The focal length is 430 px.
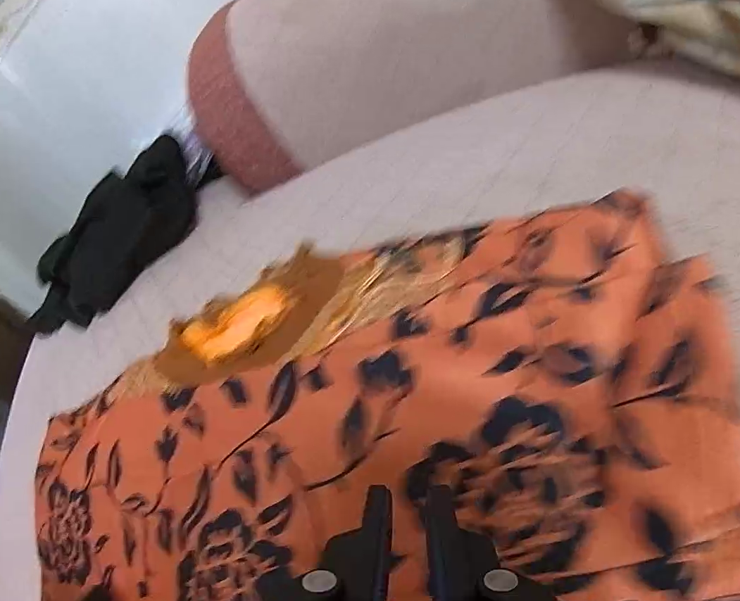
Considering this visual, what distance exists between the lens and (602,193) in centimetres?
22.9

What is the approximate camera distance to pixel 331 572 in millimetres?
75

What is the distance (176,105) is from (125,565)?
73.7 cm

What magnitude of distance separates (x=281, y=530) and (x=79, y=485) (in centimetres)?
21.0

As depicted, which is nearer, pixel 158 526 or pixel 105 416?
pixel 158 526

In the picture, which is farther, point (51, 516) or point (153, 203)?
point (153, 203)

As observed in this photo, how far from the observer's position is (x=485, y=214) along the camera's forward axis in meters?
0.263

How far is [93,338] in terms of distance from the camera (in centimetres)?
45.0

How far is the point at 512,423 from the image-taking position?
0.141 meters

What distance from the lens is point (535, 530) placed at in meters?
0.115

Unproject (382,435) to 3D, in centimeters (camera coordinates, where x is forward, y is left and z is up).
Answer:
(16.5, -0.5, -5.3)

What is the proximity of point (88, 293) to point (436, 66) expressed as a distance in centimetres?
45.4

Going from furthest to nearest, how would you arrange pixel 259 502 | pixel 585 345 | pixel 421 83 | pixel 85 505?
pixel 421 83 → pixel 85 505 → pixel 259 502 → pixel 585 345

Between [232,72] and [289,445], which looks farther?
[232,72]

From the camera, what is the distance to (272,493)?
0.174m

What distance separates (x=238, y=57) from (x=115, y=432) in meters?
0.383

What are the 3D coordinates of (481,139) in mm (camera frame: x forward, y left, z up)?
(326, -87, 134)

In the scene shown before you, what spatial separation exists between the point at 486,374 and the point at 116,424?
0.275m

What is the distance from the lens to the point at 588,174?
24.4 centimetres

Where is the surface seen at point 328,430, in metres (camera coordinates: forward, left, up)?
(0.180, 0.019, -0.056)

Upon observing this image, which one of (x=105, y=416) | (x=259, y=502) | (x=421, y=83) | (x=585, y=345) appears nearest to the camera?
(x=585, y=345)

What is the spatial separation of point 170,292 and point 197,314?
10.4cm

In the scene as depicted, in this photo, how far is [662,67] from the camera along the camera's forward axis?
0.955 feet
